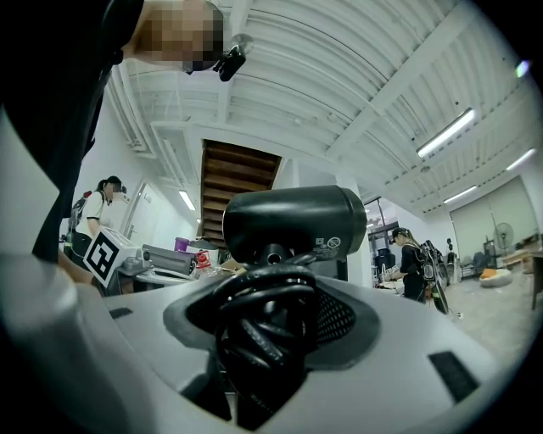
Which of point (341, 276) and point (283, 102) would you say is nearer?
point (283, 102)

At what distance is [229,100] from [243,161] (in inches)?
37.78

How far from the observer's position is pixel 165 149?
1.595 meters

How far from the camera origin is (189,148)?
1.691 metres

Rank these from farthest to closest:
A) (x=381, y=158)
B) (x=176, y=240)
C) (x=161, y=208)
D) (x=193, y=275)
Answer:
1. (x=161, y=208)
2. (x=381, y=158)
3. (x=176, y=240)
4. (x=193, y=275)

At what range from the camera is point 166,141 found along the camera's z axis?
1480mm

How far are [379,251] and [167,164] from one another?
4.679 meters

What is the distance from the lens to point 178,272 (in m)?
0.891

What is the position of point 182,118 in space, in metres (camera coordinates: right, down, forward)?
(-1.199, -1.287, 1.258)

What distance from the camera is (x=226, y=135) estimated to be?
150.9 cm

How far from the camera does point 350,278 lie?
142.8cm

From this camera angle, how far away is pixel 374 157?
72.25 inches

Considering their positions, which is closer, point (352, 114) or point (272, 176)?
point (352, 114)

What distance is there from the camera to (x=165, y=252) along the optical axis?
905 mm

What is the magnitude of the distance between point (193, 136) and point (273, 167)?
1339 millimetres

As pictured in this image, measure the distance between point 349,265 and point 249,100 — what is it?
2.508 metres

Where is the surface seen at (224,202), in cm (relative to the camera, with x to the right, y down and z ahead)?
(-97.6, -24.3, 249.8)

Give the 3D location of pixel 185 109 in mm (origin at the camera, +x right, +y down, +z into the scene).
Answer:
(-1213, -1458, 1272)

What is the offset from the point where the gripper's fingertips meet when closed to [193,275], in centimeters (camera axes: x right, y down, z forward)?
(-64.6, 46.2, 79.8)

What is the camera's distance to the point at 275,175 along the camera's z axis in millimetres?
2169

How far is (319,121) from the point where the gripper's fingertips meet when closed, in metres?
2.005

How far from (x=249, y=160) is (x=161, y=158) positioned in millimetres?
1673

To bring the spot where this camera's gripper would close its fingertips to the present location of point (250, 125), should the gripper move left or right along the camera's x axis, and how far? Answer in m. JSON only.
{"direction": "left", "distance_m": 0.295}

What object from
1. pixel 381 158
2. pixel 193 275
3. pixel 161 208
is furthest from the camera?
pixel 161 208

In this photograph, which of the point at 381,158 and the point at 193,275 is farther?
the point at 381,158

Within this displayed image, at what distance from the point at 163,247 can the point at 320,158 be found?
4221 millimetres

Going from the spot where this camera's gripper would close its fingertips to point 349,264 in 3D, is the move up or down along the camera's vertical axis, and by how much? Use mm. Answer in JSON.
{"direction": "down", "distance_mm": 626}
